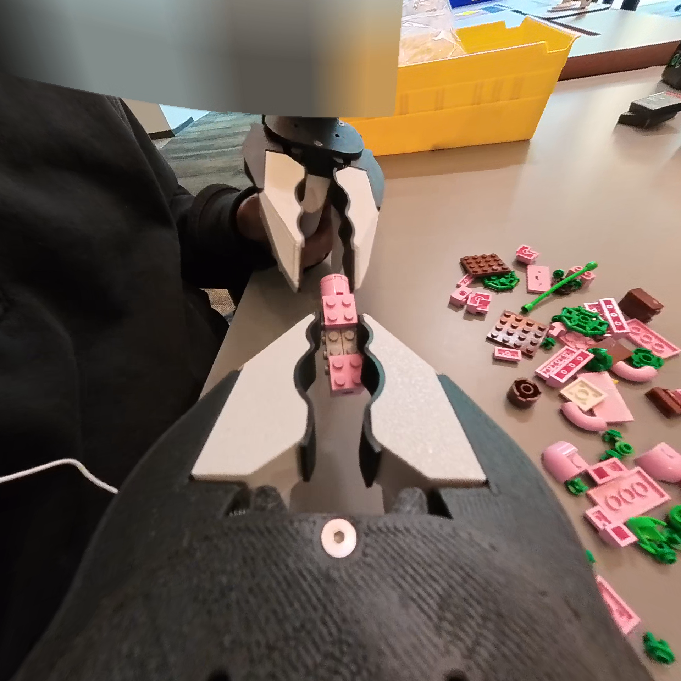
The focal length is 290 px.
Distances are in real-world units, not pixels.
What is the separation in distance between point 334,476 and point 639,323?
9.21 inches

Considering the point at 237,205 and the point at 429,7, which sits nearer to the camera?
the point at 237,205

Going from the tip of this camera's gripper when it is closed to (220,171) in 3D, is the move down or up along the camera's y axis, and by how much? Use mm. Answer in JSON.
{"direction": "up", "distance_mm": 1479}

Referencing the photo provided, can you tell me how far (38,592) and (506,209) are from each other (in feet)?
1.502

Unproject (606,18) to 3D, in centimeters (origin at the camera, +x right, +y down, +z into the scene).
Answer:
(65.9, -79.8, 70.8)

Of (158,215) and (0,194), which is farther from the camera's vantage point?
(158,215)

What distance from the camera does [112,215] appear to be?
8.01 inches

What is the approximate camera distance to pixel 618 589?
0.124 metres

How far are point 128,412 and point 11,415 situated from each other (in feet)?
0.186

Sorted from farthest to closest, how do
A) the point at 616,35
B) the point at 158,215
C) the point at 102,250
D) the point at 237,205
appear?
the point at 616,35 → the point at 237,205 → the point at 158,215 → the point at 102,250

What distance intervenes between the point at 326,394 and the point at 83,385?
14.9cm

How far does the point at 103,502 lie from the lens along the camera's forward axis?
0.540 feet

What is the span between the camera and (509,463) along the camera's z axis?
0.067 m

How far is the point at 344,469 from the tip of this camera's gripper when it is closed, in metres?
0.093

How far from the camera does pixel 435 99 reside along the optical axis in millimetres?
378

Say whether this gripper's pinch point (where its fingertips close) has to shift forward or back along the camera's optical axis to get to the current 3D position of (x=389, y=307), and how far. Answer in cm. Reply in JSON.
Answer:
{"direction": "forward", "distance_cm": 9.5}

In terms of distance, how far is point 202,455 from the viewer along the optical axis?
0.222 ft

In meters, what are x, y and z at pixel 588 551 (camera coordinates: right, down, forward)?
(0.113, 0.096, 0.130)

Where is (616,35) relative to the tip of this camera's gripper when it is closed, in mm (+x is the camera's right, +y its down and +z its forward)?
(569, -614, 436)

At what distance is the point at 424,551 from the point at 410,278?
0.242 meters

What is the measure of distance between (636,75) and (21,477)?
943mm

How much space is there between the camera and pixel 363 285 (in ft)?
0.886

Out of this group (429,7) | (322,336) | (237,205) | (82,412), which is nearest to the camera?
(322,336)

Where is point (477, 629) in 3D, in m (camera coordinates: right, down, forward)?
(0.019, 0.041, 0.040)

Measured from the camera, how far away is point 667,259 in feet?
0.774

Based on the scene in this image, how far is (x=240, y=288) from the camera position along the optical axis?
0.330 meters

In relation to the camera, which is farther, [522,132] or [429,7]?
[429,7]
